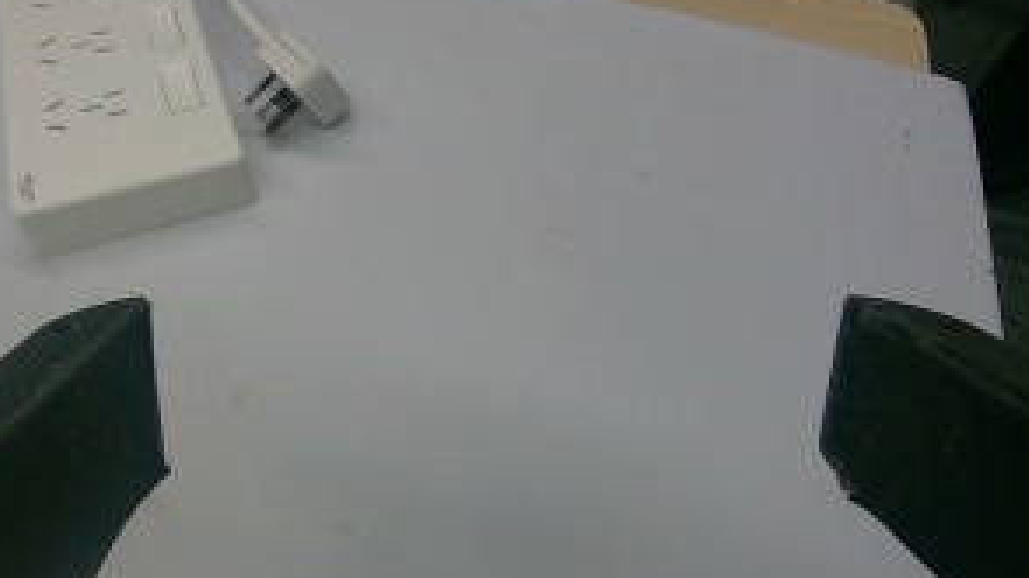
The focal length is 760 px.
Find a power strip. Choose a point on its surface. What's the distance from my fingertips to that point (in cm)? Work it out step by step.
Where the fingertips would meet: at (478, 327), depth ≈ 11.2 cm
Power strip: at (124, 141), depth ≈ 29.2 cm
Ahead = object depth - fingertip depth = 29.2 - 11.2 = 18.0 cm
Right of the fingertips ≈ -12.2 cm
Down from the fingertips ≈ -6.1 cm
Straight-line distance = sqrt(ahead^2 + right^2 + down^2) = sqrt(18.0^2 + (-12.2)^2 + (-6.1)^2) = 22.6 cm
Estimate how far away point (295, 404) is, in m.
0.25
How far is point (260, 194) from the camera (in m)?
0.31
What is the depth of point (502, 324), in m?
0.27
